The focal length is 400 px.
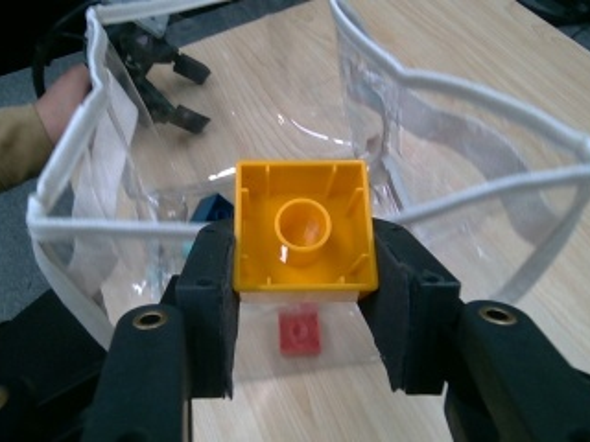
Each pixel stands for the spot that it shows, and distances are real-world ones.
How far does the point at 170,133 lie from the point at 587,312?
0.424 metres

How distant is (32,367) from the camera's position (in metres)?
0.380

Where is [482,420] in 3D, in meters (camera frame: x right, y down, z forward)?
(0.031, 0.033, 0.069)

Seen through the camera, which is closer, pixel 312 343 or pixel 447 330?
pixel 447 330

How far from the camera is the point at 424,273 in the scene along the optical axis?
0.251 feet

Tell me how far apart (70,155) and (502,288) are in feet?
0.781

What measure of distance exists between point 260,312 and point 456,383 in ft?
0.900

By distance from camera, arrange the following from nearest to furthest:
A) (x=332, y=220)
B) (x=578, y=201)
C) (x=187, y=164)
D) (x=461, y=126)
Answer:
(x=332, y=220) → (x=578, y=201) → (x=461, y=126) → (x=187, y=164)

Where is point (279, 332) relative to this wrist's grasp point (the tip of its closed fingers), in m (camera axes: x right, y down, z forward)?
(-0.014, 0.085, 0.217)

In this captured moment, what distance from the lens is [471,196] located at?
0.500 ft

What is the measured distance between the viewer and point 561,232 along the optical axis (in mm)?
192

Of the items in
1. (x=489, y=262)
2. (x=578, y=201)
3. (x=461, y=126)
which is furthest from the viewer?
(x=489, y=262)

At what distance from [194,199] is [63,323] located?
0.636ft

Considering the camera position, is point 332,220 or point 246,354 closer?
point 332,220

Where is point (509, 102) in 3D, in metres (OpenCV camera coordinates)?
(0.093, -0.052, 0.181)

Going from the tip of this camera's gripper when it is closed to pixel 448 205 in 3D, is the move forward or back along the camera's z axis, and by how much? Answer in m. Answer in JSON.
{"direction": "forward", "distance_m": 0.038}

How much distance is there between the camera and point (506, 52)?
494 millimetres

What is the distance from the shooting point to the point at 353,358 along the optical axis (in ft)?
1.047

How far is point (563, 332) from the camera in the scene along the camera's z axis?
0.328m

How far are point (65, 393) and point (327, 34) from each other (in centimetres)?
54.2

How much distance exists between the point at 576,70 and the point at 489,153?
353 mm

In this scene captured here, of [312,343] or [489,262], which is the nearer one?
[312,343]

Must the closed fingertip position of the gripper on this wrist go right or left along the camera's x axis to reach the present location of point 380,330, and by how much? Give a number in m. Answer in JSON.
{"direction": "right", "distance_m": 0.018}

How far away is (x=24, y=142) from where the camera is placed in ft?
1.243

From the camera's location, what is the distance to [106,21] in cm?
26.6

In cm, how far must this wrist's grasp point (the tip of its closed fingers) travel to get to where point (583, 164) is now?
12.5

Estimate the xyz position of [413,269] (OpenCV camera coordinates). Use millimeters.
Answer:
(23, 9, 78)
